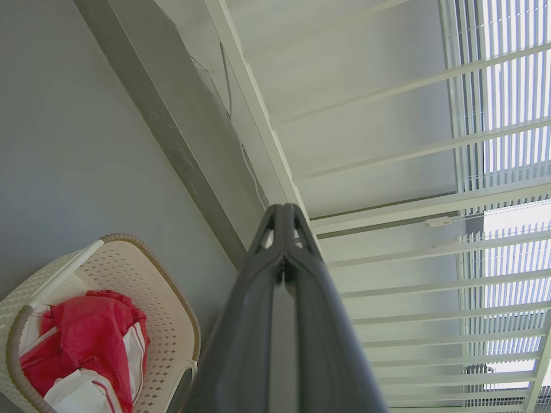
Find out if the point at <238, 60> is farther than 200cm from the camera no
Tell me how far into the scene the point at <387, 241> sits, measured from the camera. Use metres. 1.184m
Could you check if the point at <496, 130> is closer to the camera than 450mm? no
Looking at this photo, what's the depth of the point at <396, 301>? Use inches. 46.9in
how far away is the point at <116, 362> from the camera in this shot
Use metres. 0.404m
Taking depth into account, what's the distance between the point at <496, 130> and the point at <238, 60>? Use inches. 27.5in
